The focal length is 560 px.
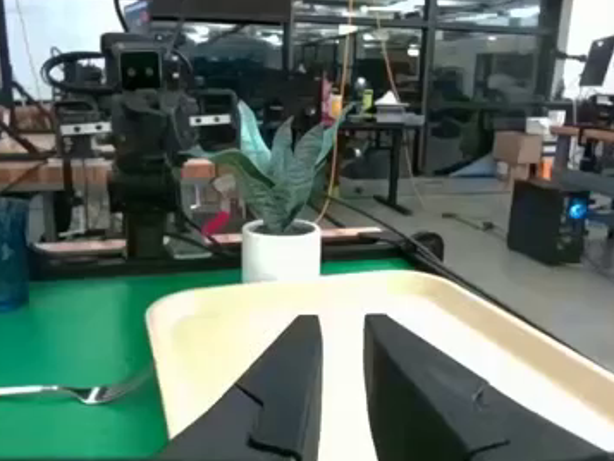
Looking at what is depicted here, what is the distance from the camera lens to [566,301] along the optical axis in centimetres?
265.2

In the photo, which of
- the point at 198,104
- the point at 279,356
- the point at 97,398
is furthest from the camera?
the point at 198,104

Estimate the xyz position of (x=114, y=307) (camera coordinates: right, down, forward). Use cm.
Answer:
(-21.2, 8.4, 61.2)

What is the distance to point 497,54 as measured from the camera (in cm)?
434.4

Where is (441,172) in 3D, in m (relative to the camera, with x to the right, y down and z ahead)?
(1.056, -0.454, 4.445)

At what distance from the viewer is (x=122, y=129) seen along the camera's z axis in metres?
0.553

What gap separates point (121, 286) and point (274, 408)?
0.639 metres

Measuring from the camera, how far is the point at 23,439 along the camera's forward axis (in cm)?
39.0

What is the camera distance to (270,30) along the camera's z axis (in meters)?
3.615

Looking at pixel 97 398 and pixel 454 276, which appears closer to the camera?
pixel 97 398

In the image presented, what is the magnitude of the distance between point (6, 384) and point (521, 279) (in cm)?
285.0

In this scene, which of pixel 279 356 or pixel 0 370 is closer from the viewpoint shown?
pixel 279 356

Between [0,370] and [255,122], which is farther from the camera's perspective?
[255,122]

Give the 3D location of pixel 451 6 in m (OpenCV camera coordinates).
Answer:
(1.071, -1.665, 4.197)

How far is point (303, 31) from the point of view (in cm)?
369.7

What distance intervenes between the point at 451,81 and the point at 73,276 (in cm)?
406.3

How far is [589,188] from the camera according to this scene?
2.978 meters

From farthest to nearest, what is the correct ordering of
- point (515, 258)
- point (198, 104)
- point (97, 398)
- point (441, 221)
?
point (441, 221)
point (515, 258)
point (198, 104)
point (97, 398)

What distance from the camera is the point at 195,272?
720mm

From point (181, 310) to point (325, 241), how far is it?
309 millimetres

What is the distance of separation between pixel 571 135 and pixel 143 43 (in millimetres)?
3092

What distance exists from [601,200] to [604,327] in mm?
963

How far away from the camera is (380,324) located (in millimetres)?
101
